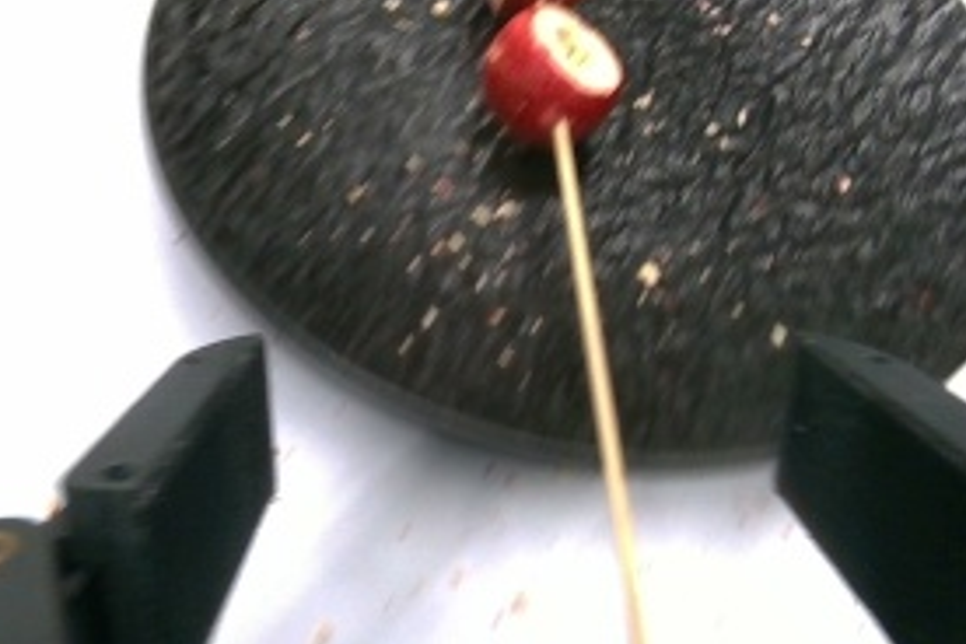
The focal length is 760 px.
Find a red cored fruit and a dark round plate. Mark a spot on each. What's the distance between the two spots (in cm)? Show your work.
Red cored fruit: pixel (554, 71), depth: about 17.0 cm
Dark round plate: pixel (806, 155), depth: about 18.6 cm
Difference in the image plane: about 6.6 cm
Depth difference = 18.6 - 17.0 = 1.6 cm
Total distance = sqrt(difference in the image plane^2 + depth difference^2) = sqrt(6.6^2 + 1.6^2) = 6.8 cm
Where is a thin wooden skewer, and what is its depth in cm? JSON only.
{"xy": [589, 330], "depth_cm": 15.2}
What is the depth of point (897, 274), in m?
0.164
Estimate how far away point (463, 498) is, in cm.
15.1
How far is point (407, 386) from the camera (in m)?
0.136
